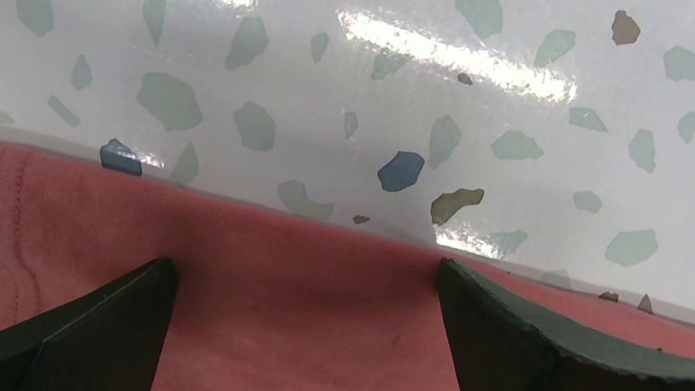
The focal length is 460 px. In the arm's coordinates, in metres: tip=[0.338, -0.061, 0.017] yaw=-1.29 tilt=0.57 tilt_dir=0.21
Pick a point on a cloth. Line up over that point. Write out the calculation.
Cloth: at (305, 357)
Going straight down, the gripper lands at: (304, 266)
Offset right in the picture ≈ 0.000 m
Offset up in the picture ≈ -0.035 m
Picture right, in the arm's axes = (cos(yaw), sin(yaw)) = (cos(-1.29), sin(-1.29)) = (0.277, -0.961)
Picture up, in the arm's axes = (-sin(yaw), cos(yaw)) = (0.961, 0.277)
Move = offset right × picture right + offset up × picture up = 0.000 × (0.277, -0.961) + (-0.035) × (0.961, 0.277) = (-0.034, -0.010) m
Goal = tip + move = (0.338, -0.061) + (-0.034, -0.010) = (0.304, -0.071) m
Distance to move = √((-0.034)² + (-0.010)²) = 0.035 m
Lined up before the move (within 0.02 m)? 0.035 ≥ 0.02, so no
